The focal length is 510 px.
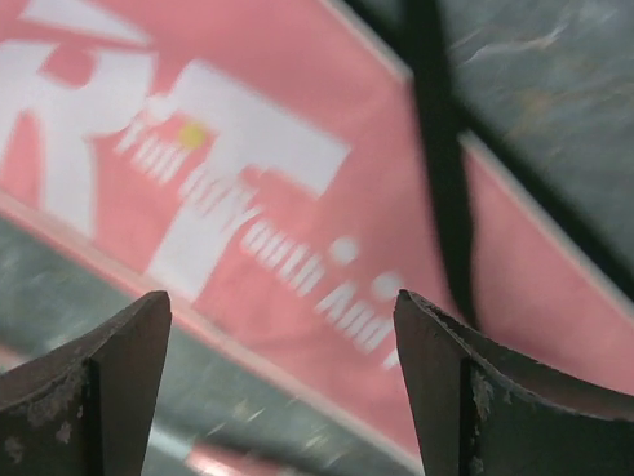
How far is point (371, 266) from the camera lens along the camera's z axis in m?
0.226

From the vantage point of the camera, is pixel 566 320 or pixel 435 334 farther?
pixel 566 320

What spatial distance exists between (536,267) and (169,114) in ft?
0.575

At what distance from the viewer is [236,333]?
238 mm

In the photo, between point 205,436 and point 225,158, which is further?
point 205,436

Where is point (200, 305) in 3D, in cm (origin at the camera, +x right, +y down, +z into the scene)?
(-5.6, 3.2, 23.9)

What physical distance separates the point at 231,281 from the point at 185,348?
46 mm

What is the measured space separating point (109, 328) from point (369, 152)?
5.57 inches

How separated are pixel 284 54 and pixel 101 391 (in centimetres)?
17.1

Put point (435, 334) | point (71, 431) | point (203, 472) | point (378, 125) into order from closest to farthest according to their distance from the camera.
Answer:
point (71, 431) → point (435, 334) → point (378, 125) → point (203, 472)

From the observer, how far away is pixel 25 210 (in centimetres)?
24.1

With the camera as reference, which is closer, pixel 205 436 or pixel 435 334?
pixel 435 334

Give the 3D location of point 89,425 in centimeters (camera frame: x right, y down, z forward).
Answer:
(-4.1, 3.3, 8.7)

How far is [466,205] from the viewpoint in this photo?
0.217 metres

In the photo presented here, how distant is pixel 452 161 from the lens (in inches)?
8.52

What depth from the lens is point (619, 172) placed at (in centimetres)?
22.9

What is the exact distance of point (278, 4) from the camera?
0.221 m

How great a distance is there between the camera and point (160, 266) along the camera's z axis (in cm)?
23.8

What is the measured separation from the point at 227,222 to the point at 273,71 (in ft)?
0.232

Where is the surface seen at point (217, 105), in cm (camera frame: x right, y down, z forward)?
(-4.5, -6.0, 22.5)

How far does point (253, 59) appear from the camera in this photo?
0.222 m

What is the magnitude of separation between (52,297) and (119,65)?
0.406 ft

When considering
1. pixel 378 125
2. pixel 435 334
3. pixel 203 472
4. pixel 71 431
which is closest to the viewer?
pixel 71 431
